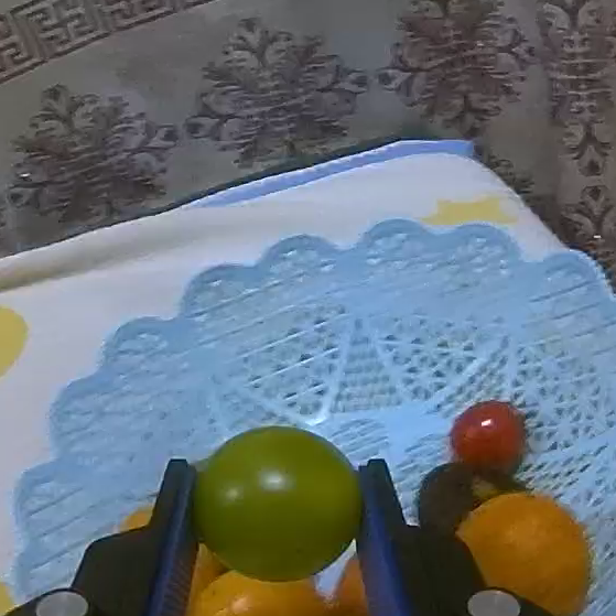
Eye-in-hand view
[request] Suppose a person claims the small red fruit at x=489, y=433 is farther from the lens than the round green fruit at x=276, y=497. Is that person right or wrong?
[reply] right
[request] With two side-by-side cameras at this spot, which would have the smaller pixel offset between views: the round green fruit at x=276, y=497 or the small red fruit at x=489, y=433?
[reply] the small red fruit
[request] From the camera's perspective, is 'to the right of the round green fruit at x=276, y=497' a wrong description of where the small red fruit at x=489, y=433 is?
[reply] no
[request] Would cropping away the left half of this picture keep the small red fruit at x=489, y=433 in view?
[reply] yes
